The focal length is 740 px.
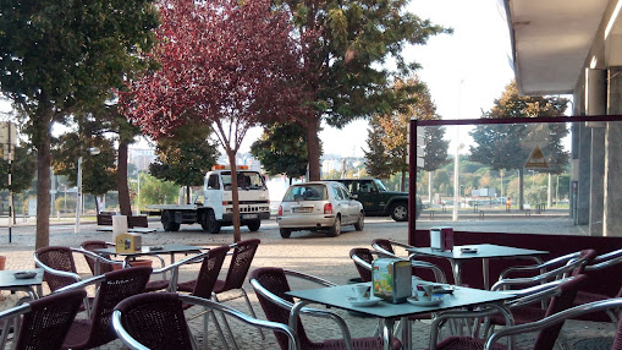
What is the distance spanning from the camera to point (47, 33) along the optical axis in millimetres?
10661

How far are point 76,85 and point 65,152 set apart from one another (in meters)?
18.2

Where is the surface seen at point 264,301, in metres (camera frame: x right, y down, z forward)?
(-0.25, 0.68, 3.97)

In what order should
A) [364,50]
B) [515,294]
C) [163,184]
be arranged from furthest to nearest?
1. [163,184]
2. [364,50]
3. [515,294]

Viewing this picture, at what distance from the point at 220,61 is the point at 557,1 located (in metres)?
8.67

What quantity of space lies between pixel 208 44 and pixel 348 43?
973cm

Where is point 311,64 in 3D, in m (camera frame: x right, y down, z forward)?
(0.00, -4.00, 26.66)

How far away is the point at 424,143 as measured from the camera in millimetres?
8511

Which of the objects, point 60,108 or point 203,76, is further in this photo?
point 203,76

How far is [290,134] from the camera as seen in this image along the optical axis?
28.5m

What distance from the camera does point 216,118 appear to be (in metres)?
18.2

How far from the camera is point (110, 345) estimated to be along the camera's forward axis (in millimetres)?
6492

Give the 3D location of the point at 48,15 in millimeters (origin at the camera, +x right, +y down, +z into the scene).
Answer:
(-3726, -2261, 10408)

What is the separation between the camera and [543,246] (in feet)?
25.7

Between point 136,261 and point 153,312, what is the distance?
22.0 ft

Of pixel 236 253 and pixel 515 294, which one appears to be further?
pixel 236 253

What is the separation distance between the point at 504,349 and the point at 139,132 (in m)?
22.5

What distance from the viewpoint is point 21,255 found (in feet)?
53.9

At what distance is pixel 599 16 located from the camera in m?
12.7

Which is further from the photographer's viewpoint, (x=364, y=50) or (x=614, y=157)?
(x=364, y=50)

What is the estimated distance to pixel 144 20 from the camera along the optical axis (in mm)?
12091

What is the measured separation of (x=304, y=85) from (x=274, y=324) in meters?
22.3

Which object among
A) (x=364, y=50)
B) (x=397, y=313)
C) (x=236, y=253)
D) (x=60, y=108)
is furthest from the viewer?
(x=364, y=50)
